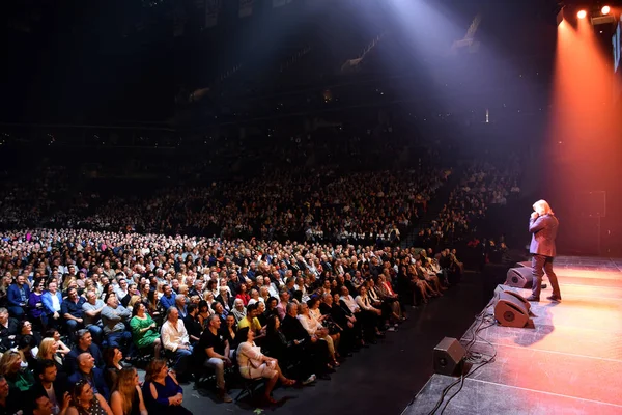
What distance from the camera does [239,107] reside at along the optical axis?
32.9 meters

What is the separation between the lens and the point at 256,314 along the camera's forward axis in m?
6.05

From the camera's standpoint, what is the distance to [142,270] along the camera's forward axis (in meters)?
9.61

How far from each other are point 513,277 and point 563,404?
4.09 meters

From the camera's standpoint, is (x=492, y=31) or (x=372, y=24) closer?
(x=492, y=31)

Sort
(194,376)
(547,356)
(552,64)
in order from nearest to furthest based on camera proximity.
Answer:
(547,356)
(194,376)
(552,64)

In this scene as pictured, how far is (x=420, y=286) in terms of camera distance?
9.95 m

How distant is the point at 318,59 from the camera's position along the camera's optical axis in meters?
32.0

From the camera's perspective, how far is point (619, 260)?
9.61 m

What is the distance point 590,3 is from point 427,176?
11.8 m

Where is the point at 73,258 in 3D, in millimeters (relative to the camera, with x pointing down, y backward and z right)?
(1334, -11336, -6183)

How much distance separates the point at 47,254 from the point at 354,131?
2092cm

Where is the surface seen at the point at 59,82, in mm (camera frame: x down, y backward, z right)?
(-9080, -31703, -18273)

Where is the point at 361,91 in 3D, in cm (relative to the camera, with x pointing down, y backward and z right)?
(-749, -2828, 326)

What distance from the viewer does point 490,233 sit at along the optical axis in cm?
1434

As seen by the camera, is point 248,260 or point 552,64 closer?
point 248,260

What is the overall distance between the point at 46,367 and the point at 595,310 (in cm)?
593

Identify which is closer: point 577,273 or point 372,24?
point 577,273

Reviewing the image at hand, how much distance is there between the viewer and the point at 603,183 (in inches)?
442

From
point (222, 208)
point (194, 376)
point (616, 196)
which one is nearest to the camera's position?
point (194, 376)

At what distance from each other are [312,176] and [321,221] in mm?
6774

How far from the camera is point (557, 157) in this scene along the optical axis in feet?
41.0

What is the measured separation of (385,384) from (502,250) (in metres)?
9.07
